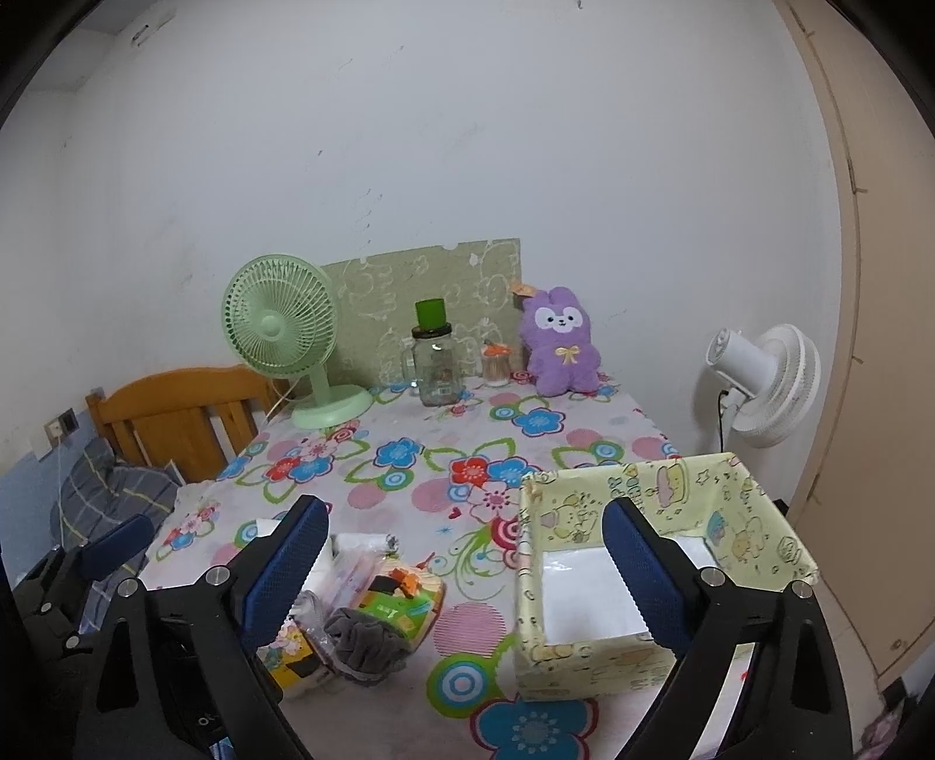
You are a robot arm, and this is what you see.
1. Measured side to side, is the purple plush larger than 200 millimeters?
nope
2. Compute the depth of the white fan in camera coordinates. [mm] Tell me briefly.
About 567 millimeters.
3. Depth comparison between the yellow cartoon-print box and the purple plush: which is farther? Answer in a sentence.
I think the purple plush.
